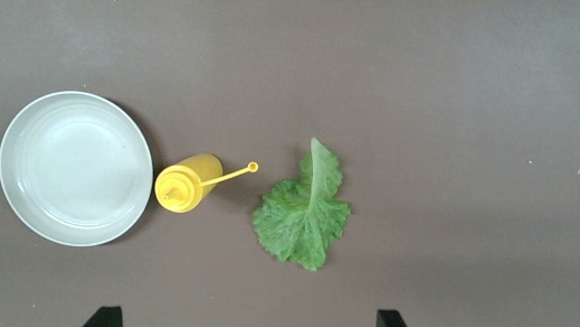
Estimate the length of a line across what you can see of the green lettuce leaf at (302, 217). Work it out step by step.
Real size ≈ 13.9 cm
Edge pixels: (271, 255), (341, 173)
Size in the image = √((341 − 271)² + (255 − 173)²) = 108 px
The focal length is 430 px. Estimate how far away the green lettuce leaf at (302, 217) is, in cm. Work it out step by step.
Distance = focal length × real size / size in the image = 430 × 13.9 / 108 = 55.3 cm
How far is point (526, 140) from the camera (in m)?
0.549
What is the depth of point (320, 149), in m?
0.529
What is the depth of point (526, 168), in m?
0.553
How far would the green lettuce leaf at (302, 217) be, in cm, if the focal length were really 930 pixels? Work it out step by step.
Distance = focal length × real size / size in the image = 930 × 13.9 / 108 = 119.7 cm
